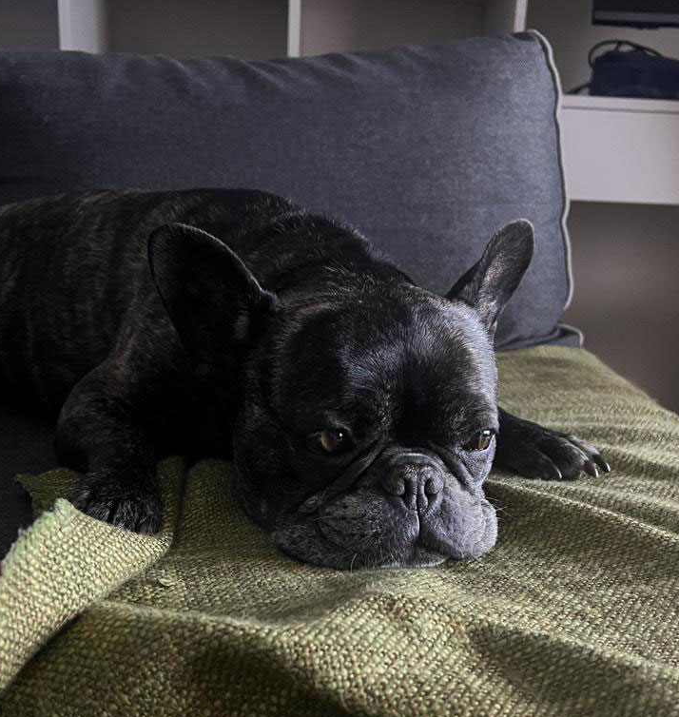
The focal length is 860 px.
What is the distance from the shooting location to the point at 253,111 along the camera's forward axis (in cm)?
144

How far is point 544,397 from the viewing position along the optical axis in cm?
129

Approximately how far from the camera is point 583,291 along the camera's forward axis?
2.64 metres

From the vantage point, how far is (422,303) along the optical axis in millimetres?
986

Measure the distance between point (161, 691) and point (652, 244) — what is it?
7.78ft

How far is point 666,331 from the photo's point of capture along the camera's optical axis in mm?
2663

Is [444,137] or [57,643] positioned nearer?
[57,643]

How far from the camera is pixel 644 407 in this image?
1245mm

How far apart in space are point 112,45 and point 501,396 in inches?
67.5

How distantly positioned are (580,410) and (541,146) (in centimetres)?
57

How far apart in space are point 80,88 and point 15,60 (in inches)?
5.1

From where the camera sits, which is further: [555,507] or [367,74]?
[367,74]

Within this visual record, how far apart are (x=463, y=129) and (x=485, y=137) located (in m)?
0.04

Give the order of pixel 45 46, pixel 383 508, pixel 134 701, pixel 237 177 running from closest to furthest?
pixel 134 701
pixel 383 508
pixel 237 177
pixel 45 46

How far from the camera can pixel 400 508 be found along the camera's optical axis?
2.68ft

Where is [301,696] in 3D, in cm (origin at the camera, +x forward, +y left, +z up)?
(54, 2, -21)

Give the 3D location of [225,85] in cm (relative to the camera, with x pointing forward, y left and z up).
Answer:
(147, 20, 47)

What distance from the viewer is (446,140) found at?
1.48 m

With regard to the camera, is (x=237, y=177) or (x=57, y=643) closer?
(x=57, y=643)

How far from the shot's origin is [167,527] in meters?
0.84

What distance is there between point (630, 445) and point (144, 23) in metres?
1.93

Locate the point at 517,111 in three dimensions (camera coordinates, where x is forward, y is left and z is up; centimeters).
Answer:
(154, -32, 45)

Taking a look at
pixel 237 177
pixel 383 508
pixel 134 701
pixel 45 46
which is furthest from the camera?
pixel 45 46
